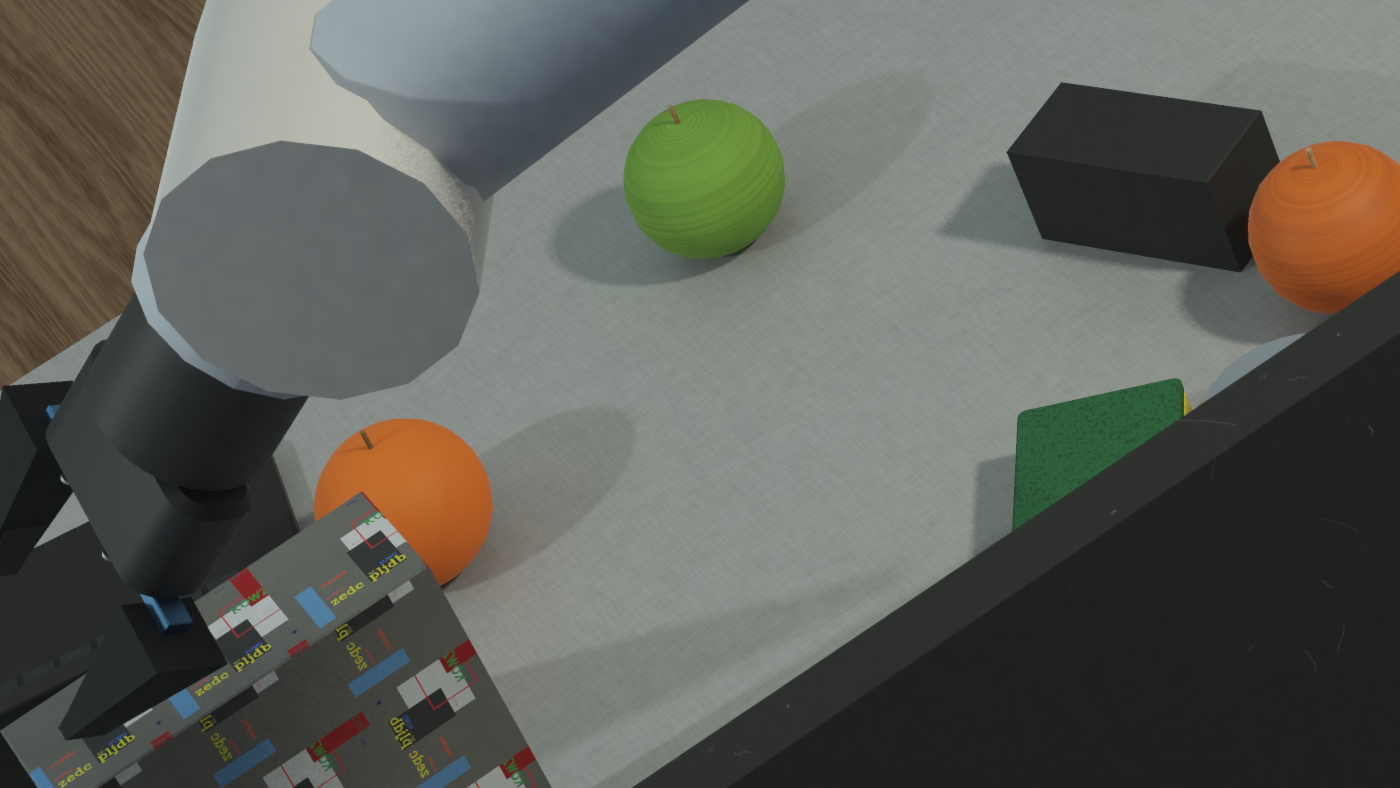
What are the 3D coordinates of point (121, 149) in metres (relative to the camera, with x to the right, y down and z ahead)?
(-0.465, -0.197, 3.628)

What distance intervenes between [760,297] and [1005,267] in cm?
12.3

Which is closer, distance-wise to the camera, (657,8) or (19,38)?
(657,8)

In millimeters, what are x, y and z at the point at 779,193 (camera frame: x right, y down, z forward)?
(38, -95, 2136)

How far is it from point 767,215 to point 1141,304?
8.07 inches

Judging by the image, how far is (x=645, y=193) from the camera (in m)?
2.12

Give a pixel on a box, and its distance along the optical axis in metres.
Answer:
[1144,174], 1.999 metres

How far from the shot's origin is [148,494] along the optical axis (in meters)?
1.50

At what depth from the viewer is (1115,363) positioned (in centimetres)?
199.6

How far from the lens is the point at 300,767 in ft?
5.77

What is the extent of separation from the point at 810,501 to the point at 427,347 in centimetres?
60.7

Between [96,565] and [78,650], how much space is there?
5.9 centimetres

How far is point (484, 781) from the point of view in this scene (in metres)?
1.80

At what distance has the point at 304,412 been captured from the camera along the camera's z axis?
7.175 ft

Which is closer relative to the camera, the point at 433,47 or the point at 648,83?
the point at 433,47

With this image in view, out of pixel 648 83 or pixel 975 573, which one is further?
pixel 648 83

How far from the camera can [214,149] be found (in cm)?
137.1

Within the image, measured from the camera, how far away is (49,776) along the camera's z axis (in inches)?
68.16
